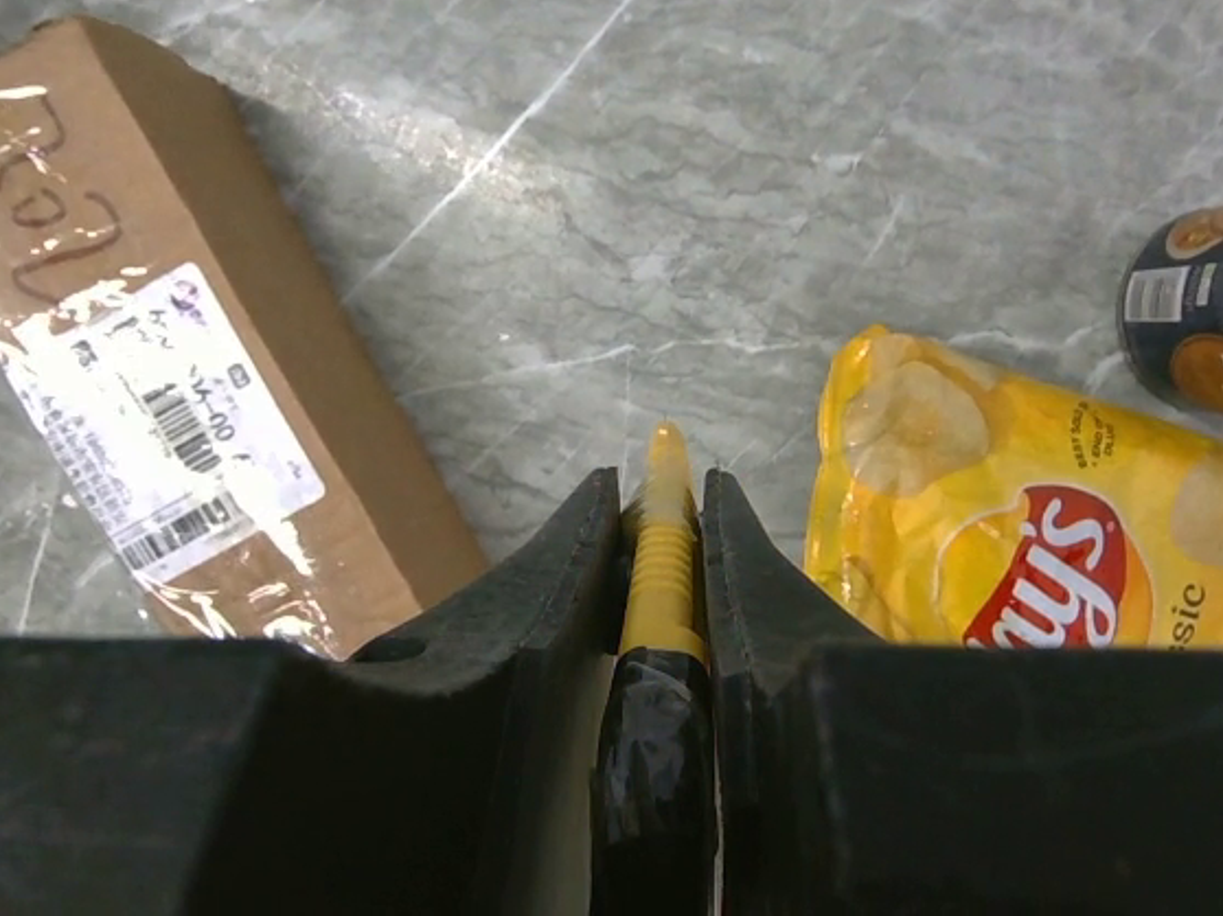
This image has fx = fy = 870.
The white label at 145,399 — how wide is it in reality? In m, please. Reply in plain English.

Looks like 0.063 m.

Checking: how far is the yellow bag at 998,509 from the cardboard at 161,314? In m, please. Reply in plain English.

About 0.257 m, straight-line.

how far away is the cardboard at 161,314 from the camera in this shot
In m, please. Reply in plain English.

It's about 0.240 m away.

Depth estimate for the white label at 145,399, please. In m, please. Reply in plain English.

Close to 0.242 m.

